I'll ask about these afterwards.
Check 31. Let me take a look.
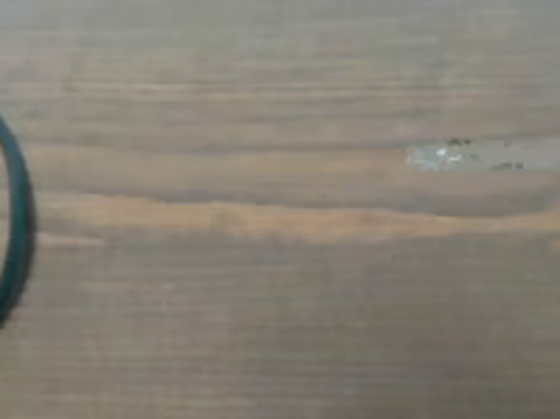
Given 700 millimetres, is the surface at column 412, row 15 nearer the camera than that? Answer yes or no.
Yes
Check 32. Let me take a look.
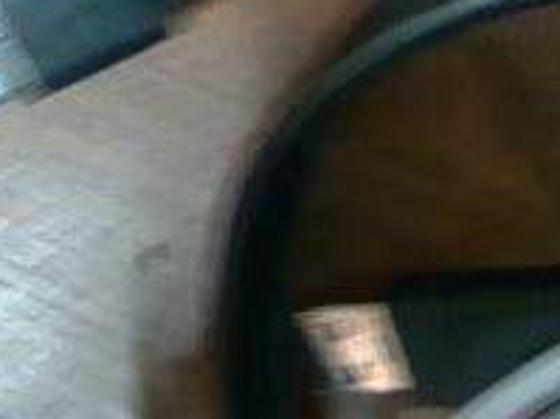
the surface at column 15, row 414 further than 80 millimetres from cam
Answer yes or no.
Yes
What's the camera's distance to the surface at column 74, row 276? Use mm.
113
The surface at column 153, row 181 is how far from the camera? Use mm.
111
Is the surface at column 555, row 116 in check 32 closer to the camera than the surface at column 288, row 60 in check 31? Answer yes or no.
Yes
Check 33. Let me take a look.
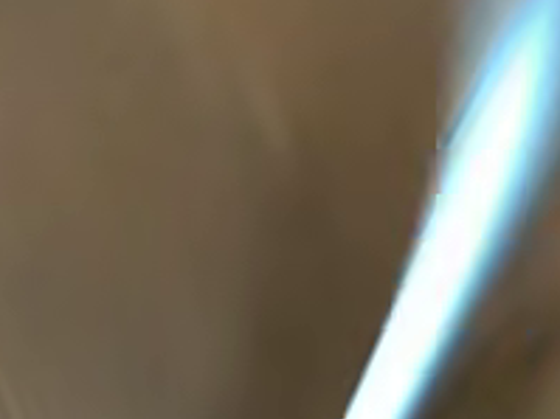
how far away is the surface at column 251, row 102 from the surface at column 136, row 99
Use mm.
65
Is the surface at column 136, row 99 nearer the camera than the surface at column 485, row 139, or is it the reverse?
surface at column 485, row 139
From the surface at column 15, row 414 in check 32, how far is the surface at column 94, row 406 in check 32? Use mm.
11
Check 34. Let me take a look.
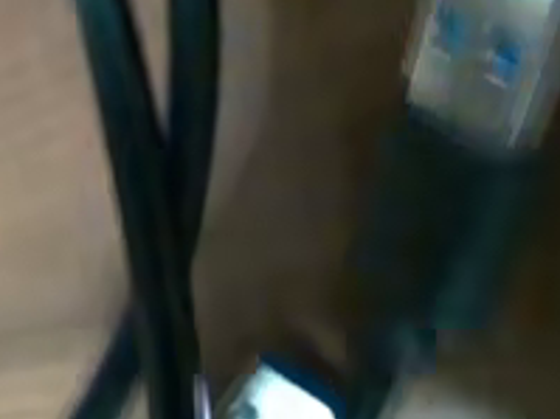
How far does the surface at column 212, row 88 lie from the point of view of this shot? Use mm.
90
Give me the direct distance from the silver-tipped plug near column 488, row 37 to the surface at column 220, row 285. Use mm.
39
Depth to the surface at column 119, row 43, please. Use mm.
90
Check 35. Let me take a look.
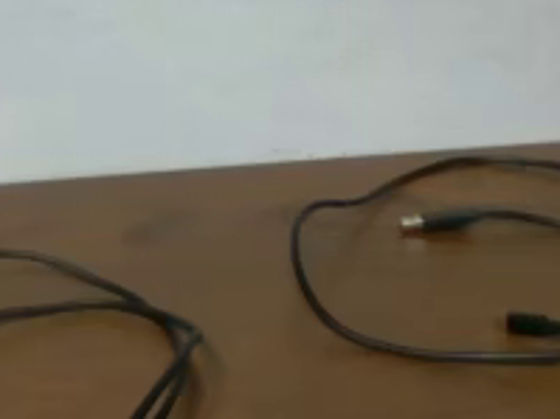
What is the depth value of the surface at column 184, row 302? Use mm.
469
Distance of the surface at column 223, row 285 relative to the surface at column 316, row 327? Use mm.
64
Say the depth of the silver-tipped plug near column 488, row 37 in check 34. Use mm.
78
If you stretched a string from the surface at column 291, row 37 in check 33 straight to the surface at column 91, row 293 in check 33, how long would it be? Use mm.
160
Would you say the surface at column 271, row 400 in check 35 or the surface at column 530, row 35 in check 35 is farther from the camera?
surface at column 530, row 35 in check 35
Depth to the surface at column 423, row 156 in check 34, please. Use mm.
83
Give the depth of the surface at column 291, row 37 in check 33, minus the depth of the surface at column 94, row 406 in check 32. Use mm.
346
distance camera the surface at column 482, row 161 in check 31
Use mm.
313
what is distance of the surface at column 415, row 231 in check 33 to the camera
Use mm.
387
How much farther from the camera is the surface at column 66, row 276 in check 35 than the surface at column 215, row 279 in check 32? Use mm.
383
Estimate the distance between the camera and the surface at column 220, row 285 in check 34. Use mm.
99
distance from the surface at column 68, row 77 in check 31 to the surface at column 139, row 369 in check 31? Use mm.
152
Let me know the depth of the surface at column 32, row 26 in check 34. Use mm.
100
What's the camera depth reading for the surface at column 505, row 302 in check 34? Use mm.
86
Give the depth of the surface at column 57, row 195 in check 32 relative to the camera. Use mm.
112
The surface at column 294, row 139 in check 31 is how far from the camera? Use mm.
325
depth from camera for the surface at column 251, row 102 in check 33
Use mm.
449
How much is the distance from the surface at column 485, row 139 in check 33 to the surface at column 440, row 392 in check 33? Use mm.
115
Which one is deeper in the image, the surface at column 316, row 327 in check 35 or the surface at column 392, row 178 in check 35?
surface at column 392, row 178 in check 35
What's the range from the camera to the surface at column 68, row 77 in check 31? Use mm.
359
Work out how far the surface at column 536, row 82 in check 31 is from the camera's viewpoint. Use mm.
348
